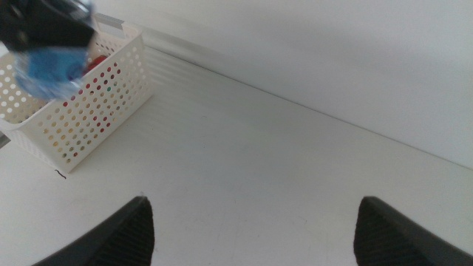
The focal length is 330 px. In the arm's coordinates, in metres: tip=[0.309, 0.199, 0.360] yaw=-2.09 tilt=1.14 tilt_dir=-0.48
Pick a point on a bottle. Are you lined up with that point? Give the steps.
Bottle: at (49, 65)
Going straight down, the gripper lands: below the picture
Offset right in the picture: about -0.190 m
Offset up in the picture: about 0.210 m
Picture right, in the arm's axes = (cos(yaw), sin(yaw)) = (cos(-2.09), sin(-2.09)) = (-0.496, -0.868)
Picture up, in the arm's axes = (-sin(yaw), cos(yaw)) = (0.868, -0.496)
Move = offset right * picture right + offset up * picture up = -0.190 * (-0.496, -0.868) + 0.210 * (0.868, -0.496) = (0.277, 0.061) m
Goal = tip + move = (0.309, 0.199) + (0.277, 0.061) = (0.586, 0.260) m
Length of the move = sqrt(0.277^2 + 0.061^2) = 0.284 m
Lined up (within 0.02 m)? 0.284 >= 0.02, so no
